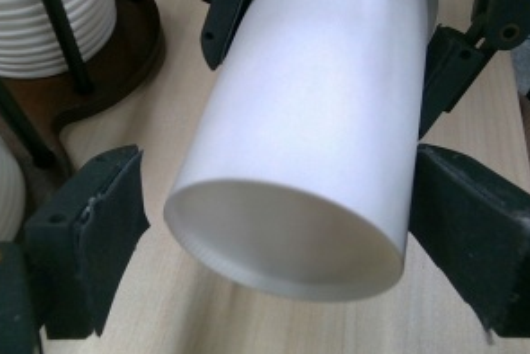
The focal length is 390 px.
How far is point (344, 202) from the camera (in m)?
0.072
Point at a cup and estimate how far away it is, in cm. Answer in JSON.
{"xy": [308, 135], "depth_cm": 7.7}
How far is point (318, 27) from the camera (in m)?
0.092
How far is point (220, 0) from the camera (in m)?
0.117
